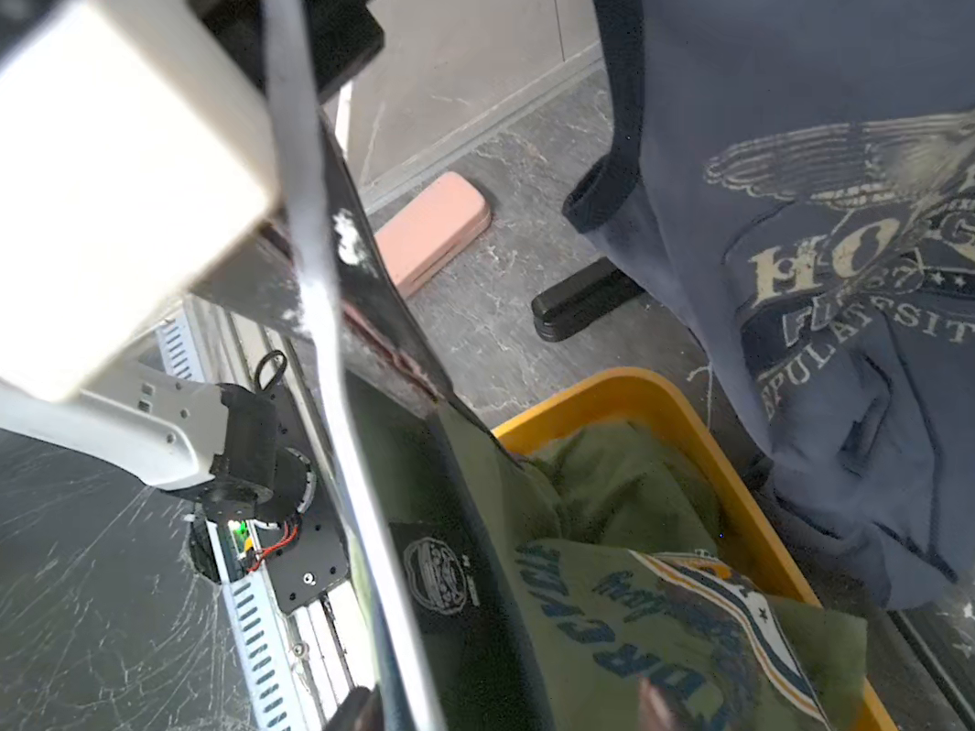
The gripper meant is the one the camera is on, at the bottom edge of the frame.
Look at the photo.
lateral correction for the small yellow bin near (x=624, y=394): right
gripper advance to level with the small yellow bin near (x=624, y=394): 0.357 metres
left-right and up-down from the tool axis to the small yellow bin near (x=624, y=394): 0.080 metres right, then 0.146 metres down
